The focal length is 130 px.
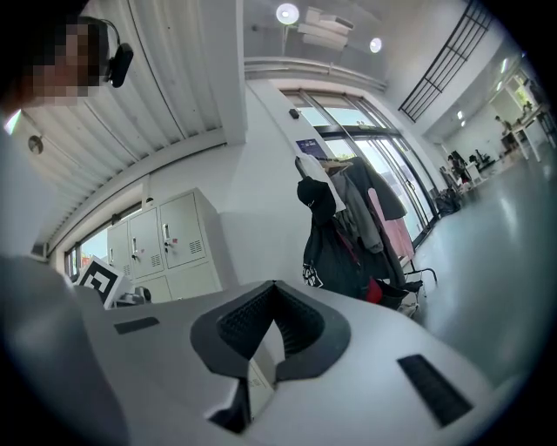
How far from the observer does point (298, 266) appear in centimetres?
113.0

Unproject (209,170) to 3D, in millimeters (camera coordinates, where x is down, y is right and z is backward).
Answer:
(-551, -751, -1328)

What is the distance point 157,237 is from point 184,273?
0.296 metres

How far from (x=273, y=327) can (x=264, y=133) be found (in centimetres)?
215.5

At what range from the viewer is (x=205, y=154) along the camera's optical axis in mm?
1389

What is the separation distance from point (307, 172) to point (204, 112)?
55.38 inches

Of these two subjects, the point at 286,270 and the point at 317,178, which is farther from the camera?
the point at 286,270

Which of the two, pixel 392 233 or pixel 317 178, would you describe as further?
pixel 392 233

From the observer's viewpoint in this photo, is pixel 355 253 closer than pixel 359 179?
Yes

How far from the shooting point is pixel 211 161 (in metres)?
1.365

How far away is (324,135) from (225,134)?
5.699 ft

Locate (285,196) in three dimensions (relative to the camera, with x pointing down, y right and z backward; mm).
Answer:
(-235, 94, -1315)

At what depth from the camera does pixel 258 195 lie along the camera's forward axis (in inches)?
50.69

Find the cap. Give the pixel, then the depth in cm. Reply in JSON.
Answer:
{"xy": [314, 193], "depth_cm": 56.0}

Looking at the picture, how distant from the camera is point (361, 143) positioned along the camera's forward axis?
2.263m

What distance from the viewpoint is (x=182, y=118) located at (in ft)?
3.449

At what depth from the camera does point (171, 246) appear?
0.647 m

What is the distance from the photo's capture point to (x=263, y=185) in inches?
52.15
